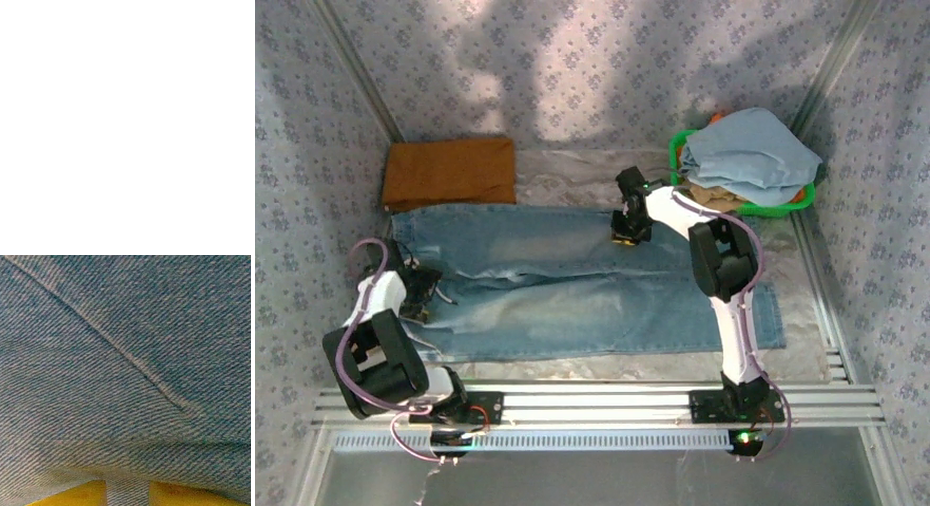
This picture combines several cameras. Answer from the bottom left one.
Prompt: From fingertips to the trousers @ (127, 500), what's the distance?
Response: 0.007 metres

